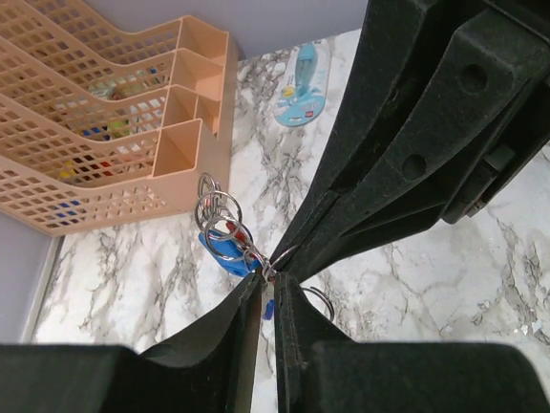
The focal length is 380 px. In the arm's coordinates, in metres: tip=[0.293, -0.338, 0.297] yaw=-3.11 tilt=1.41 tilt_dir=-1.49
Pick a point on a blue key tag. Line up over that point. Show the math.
Blue key tag: at (228, 248)
Spot straight below the gripper: (365, 382)
Gap right in the image ≈ -0.023 m
Gap up in the image ≈ 0.023 m
Image right, in the arm's axes = (cos(yaw), sin(yaw)) = (cos(-3.11), sin(-3.11)) = (-1.000, -0.032)
Image up, in the arm's axes = (-sin(yaw), cos(yaw)) = (0.032, -1.000)
Move = gap right * image right + gap up * image up = -0.023 * (-1.000, -0.032) + 0.023 * (0.032, -1.000) = (0.024, -0.022) m
Goal = tip + move = (0.293, -0.338) + (0.024, -0.022) = (0.317, -0.360) m
Length of the move = sqrt(0.024^2 + (-0.022)^2) = 0.033 m
Lined up before the move (within 0.02 m)? 0.033 >= 0.02, so no
